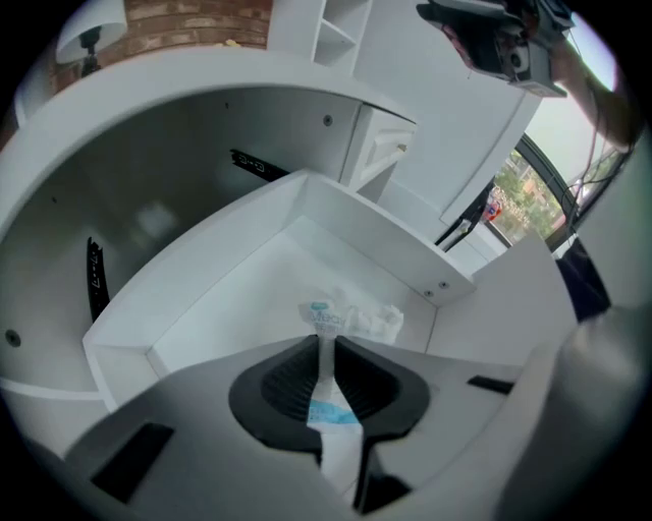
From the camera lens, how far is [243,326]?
155 mm

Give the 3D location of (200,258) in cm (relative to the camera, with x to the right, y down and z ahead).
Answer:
(-12.9, 0.0, 13.4)

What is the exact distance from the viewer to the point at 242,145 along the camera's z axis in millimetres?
267

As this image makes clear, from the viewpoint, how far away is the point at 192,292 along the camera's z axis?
140mm

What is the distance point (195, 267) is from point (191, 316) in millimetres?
65

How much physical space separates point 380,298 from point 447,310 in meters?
0.12

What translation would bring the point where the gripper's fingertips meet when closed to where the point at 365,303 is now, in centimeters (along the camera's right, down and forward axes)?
(4.7, 0.8, 9.4)

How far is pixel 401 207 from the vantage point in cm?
104.6

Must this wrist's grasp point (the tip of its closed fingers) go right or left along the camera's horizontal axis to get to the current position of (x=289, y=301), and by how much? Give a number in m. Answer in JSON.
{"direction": "left", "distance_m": 0.051}

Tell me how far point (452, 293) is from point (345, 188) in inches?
8.85

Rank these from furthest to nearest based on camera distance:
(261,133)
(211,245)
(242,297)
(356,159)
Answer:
(261,133) → (356,159) → (242,297) → (211,245)

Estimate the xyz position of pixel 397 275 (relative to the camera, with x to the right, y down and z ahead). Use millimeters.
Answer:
(116, 26, 232)

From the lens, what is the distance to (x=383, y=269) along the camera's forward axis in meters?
0.24

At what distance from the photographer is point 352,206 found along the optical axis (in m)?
0.21

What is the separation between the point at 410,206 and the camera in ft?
3.31

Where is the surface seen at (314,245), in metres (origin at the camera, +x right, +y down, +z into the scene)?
(-0.017, -0.021, 0.237)

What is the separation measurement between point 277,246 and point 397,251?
0.574ft

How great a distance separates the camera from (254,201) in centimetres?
16.0

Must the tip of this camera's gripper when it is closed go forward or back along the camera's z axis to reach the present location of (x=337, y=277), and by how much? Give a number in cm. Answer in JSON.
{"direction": "forward", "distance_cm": 10.7}

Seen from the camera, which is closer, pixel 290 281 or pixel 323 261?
pixel 290 281

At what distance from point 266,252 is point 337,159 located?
17.1 centimetres

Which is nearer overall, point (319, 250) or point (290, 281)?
point (290, 281)

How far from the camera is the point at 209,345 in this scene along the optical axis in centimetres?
13.2

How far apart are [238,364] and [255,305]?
11.7 centimetres

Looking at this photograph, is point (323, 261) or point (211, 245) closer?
point (211, 245)

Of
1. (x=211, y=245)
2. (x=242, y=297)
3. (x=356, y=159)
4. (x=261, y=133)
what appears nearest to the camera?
(x=211, y=245)

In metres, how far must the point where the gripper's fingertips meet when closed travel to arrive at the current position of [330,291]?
0.09
